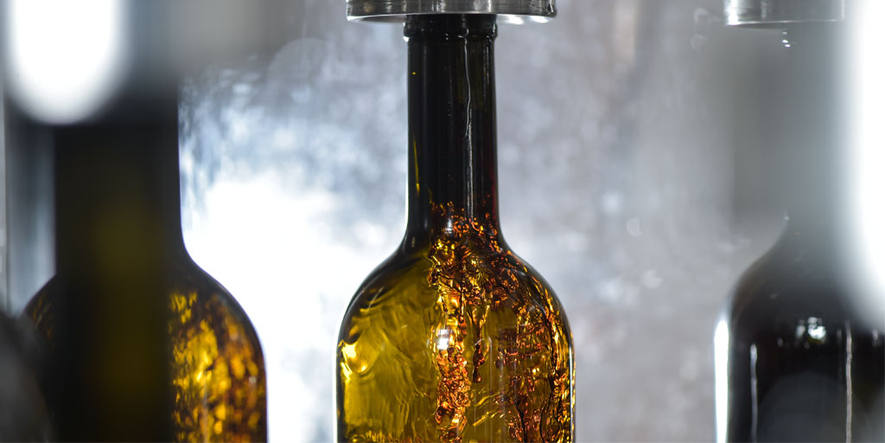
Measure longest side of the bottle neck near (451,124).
approximately 2.7 inches
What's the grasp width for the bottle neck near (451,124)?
approximately 1.1 inches
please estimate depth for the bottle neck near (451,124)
approximately 17.8 inches
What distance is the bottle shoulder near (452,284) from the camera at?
approximately 18.1 inches
